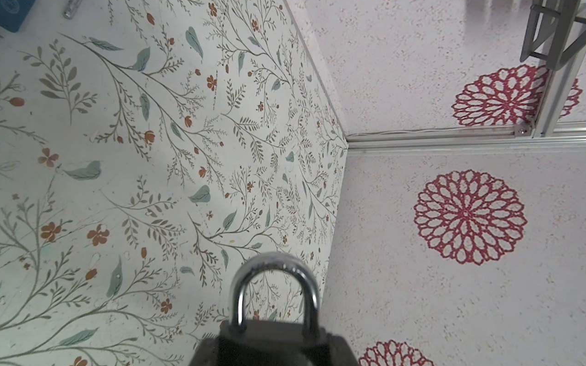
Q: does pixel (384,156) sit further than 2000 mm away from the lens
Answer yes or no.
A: no
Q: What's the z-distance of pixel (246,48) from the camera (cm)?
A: Estimated at 42.0 cm.
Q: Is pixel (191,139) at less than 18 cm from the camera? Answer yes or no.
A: no
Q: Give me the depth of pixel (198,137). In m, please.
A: Maybe 0.343 m.
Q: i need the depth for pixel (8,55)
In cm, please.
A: I'd say 18.8 cm.
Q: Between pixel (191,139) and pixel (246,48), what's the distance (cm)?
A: Looks like 16.2 cm.
